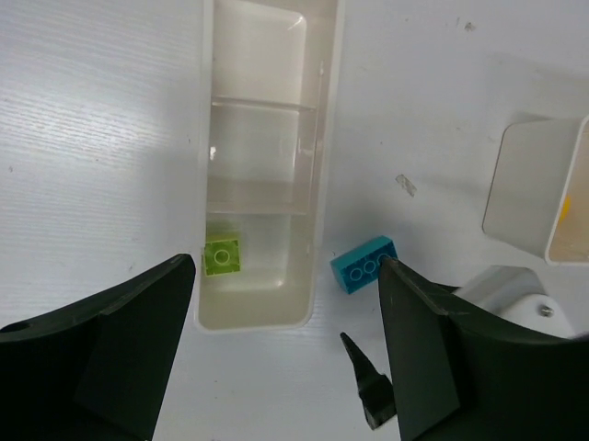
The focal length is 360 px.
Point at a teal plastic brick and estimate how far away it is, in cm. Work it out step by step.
Pixel: (354, 268)
Endpoints: (337, 279), (394, 249)
Apparent span = sqrt((394 - 337)^2 + (279 - 249)^2) = 64 px
Physical span: about 6.6 cm
Depth = focal length * physical span / apparent span = 360 * 6.6 / 64 = 37.1 cm
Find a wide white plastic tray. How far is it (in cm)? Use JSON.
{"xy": [272, 54], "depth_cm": 30.5}
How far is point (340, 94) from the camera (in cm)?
33.4
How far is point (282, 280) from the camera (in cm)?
35.7
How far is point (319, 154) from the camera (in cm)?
28.4
